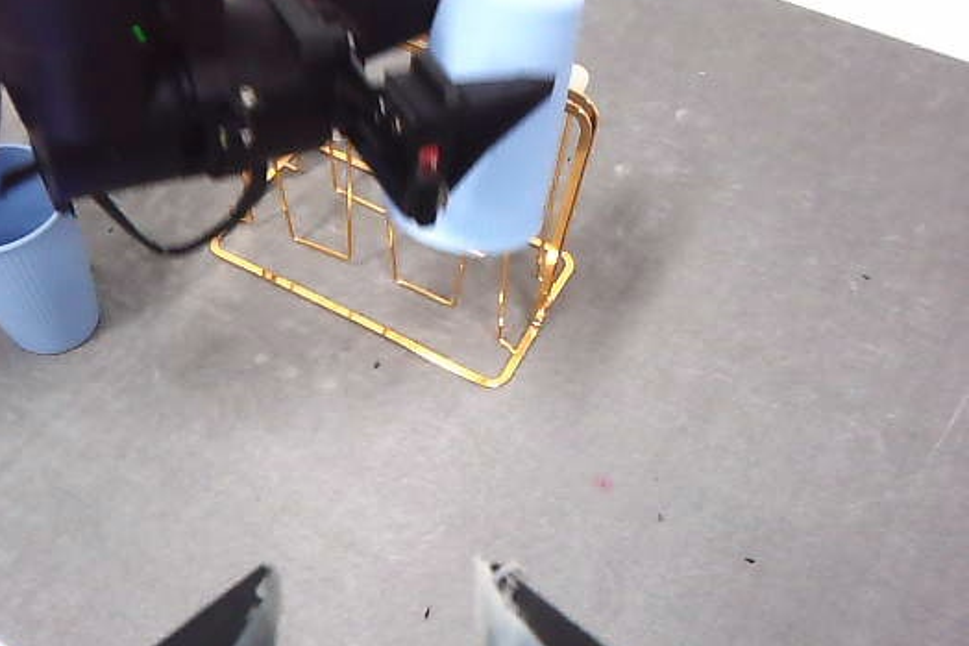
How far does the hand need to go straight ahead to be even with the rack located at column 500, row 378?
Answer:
15.0in.
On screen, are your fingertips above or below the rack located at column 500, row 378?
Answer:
Below.
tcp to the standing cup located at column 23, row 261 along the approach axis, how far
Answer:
12.9in.
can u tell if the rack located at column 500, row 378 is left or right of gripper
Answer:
Right.
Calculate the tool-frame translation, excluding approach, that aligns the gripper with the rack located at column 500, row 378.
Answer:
Right by 2.7in; down by 3.5in.
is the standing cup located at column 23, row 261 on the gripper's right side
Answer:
No.
